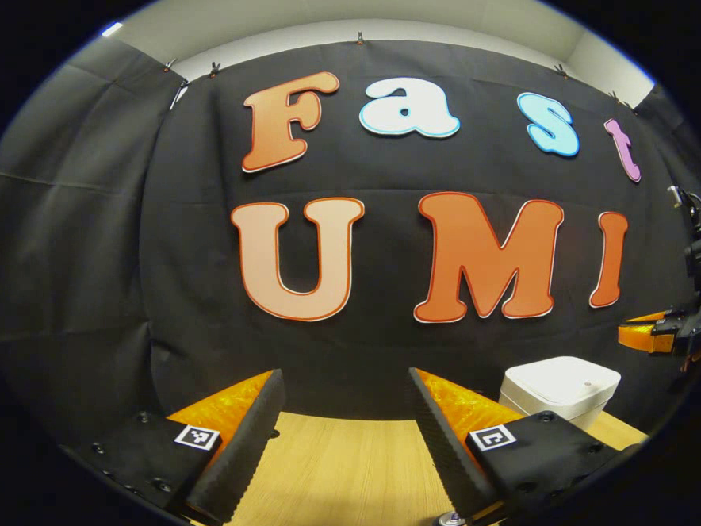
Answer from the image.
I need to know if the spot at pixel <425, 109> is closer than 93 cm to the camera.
yes
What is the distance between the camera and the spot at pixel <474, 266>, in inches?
about 21.0 in
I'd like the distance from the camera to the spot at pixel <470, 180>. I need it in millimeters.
about 517 mm
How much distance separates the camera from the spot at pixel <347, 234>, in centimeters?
about 57.8 cm
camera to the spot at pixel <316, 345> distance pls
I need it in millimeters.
about 651 mm
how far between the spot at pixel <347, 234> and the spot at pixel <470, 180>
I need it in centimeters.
about 32.7 cm
